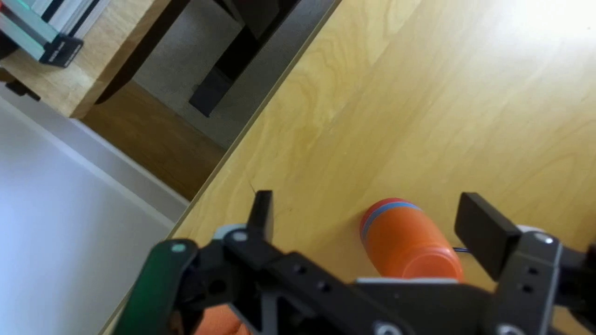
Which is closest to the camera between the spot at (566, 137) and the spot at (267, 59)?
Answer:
the spot at (566, 137)
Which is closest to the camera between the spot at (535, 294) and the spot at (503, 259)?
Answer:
the spot at (535, 294)
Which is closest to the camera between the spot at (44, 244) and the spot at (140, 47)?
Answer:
the spot at (140, 47)
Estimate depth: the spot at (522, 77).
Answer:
approx. 357 mm
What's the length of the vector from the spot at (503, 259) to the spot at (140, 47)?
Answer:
approx. 461 mm
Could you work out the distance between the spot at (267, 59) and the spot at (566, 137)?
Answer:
approx. 864 mm
